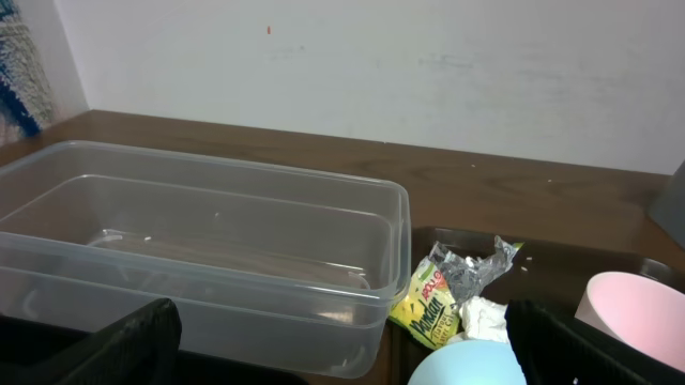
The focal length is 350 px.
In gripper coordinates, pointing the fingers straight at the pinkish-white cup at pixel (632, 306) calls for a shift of 7.6 in right and 3.8 in down.
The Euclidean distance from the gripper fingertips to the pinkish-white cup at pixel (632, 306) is 9.4 in.
